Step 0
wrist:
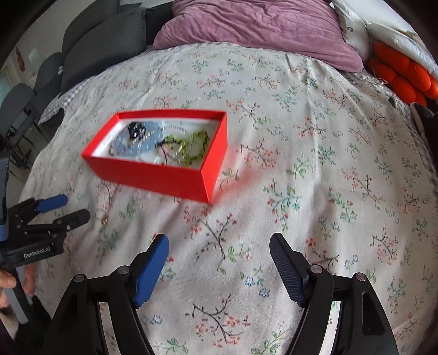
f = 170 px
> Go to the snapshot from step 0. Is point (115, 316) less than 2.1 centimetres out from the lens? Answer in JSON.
{"value": false}
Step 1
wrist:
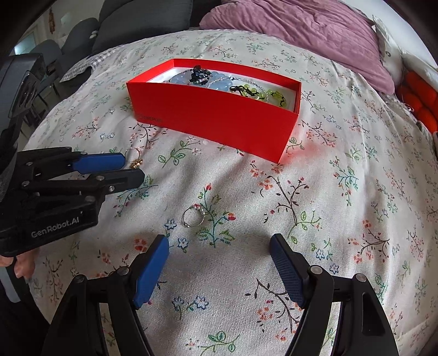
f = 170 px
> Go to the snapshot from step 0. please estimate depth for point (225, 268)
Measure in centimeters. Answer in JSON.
{"value_cm": 14.7}
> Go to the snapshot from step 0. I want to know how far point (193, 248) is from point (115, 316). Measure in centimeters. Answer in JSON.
{"value_cm": 11.8}
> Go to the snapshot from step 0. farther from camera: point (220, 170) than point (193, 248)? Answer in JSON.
{"value": true}
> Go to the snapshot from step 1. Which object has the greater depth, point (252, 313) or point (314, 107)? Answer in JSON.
{"value": "point (314, 107)"}
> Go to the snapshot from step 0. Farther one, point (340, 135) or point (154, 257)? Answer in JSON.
{"value": "point (340, 135)"}
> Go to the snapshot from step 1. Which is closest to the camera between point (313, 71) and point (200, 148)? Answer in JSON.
{"value": "point (200, 148)"}
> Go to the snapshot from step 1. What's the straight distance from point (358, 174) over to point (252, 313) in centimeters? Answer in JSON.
{"value_cm": 18.3}
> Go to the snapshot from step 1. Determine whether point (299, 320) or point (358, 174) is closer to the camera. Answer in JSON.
{"value": "point (299, 320)"}
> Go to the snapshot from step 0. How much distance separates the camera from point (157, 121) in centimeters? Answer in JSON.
{"value_cm": 20.0}
